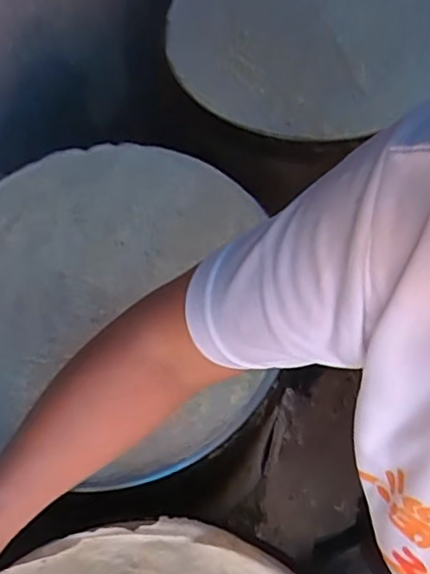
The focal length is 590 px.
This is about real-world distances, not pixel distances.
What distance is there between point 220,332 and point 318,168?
1.492 ft

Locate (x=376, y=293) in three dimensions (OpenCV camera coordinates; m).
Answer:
(0.073, 0.003, 0.267)

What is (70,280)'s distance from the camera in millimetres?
604

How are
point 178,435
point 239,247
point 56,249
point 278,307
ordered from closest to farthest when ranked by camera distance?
point 278,307 → point 239,247 → point 178,435 → point 56,249

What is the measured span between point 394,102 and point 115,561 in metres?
0.580

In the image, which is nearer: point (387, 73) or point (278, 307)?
point (278, 307)

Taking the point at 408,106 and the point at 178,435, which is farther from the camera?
the point at 408,106

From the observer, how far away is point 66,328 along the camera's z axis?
57.6 centimetres

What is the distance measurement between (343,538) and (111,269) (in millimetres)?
415

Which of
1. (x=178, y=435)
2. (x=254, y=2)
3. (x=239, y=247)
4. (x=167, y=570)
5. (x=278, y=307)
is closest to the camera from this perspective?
(x=278, y=307)

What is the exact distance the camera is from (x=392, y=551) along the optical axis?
1.126 feet

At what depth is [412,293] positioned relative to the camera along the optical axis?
247 millimetres

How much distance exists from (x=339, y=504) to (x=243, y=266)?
1.161 m

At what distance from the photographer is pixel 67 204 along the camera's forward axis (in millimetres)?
660

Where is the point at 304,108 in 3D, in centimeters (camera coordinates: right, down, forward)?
(10.4, -20.7, 71.5)

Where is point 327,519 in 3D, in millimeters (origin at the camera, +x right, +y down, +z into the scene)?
(259, 534, 1327)

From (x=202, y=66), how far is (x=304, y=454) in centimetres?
91.4

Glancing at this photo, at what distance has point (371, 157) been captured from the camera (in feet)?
0.868

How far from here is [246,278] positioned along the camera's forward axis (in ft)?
1.067

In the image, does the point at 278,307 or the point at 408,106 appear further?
the point at 408,106

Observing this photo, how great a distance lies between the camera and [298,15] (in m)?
0.782

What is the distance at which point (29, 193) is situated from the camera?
672 mm

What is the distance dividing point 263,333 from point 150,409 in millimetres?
122
